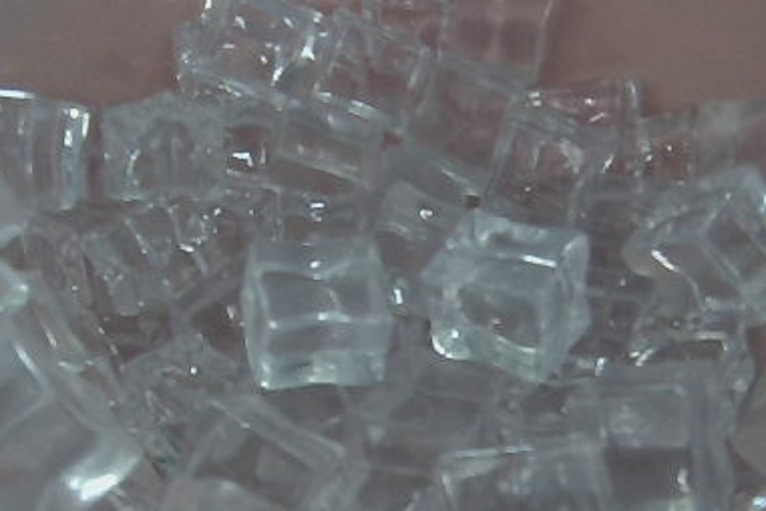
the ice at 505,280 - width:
31 millimetres.
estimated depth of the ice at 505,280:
166 millimetres.
